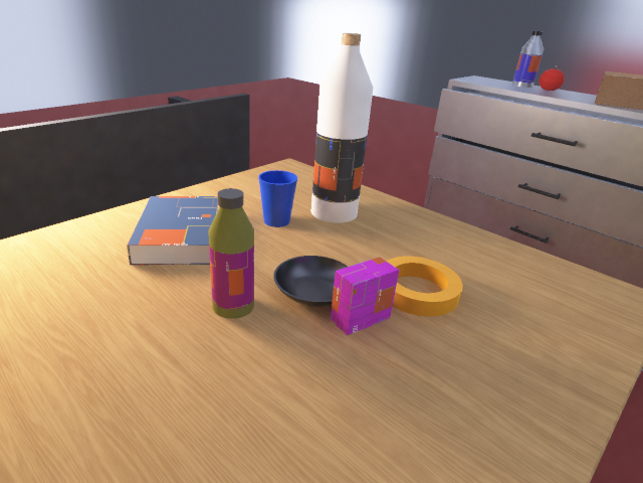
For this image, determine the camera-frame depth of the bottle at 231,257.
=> 20.4 inches
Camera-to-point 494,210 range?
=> 64.9 inches
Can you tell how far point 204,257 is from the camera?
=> 26.1 inches
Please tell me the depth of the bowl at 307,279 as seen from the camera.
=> 25.5 inches
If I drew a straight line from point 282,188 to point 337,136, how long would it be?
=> 4.9 inches
